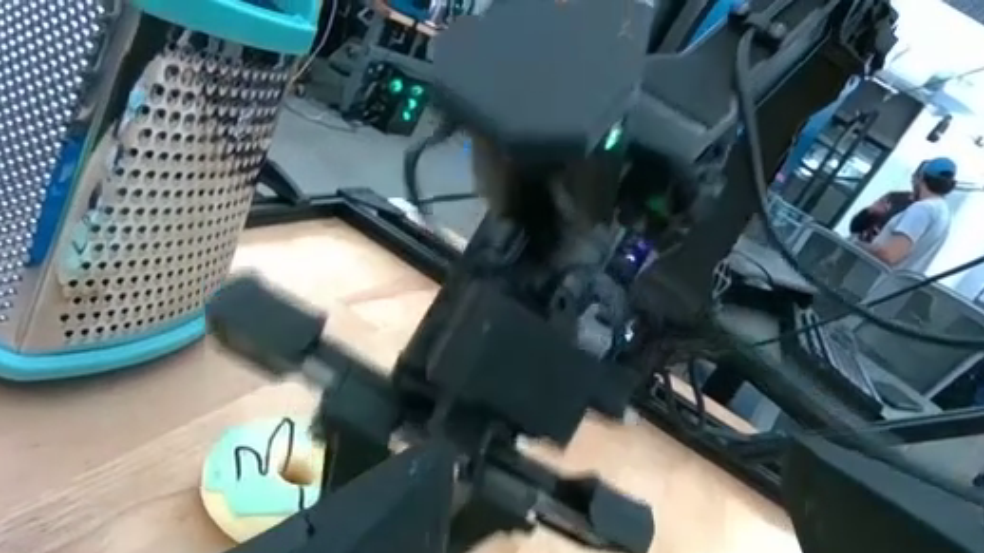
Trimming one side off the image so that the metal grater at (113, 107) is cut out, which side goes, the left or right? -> Left.
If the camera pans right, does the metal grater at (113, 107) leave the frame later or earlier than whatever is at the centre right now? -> Earlier.
